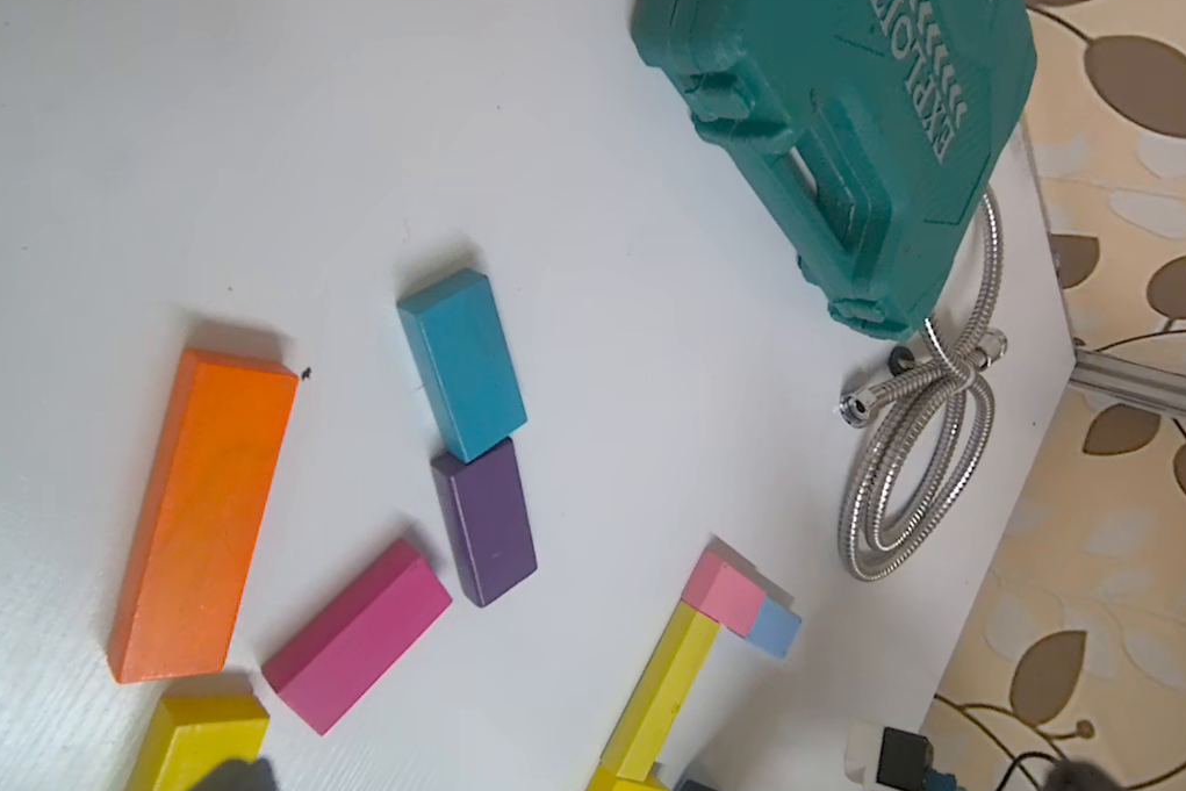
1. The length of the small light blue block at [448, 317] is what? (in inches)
close to 2.4 inches
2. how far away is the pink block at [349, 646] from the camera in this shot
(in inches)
Close to 10.6 inches.
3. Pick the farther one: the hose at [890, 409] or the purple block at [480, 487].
Probably the hose.
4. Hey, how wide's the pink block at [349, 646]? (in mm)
Close to 30 millimeters.
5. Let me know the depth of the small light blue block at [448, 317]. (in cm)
26.6 centimeters, roughly.
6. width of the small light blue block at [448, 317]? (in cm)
Approximately 3.1 centimeters.
